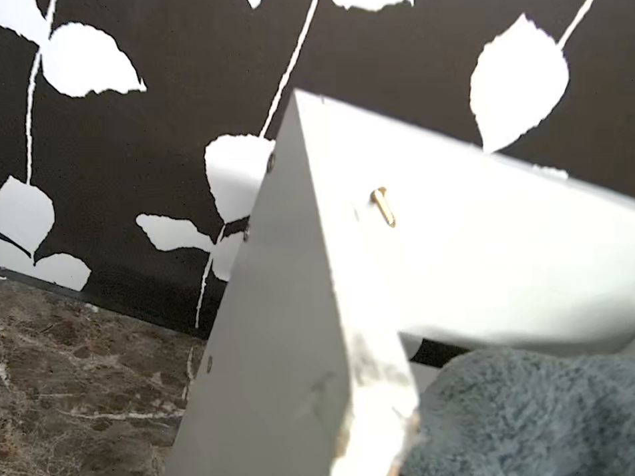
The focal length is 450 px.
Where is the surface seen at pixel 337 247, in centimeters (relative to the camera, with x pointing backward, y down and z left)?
(-8.8, 0.2, -0.3)

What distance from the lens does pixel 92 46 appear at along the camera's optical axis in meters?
0.382

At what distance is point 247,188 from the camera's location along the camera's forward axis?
0.460m

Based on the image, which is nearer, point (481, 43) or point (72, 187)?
point (481, 43)

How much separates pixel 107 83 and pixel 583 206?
37.9cm

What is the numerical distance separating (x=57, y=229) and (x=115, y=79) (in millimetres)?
187

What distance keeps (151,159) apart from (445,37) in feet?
0.925

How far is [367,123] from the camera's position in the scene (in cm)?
16.7

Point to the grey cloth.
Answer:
(615, 448)

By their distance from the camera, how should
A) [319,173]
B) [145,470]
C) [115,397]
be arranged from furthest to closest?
[115,397] → [145,470] → [319,173]

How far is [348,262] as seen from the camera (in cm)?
8.5

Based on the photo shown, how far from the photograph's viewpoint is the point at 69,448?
0.367 m

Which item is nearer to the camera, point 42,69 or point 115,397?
point 42,69

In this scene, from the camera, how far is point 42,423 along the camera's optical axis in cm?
37.2

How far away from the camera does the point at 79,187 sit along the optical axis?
1.480 feet

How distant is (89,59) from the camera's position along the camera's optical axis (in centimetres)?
38.7

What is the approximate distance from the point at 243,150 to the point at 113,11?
0.517 feet

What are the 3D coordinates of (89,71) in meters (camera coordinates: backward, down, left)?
(-0.392, -0.144, 0.211)
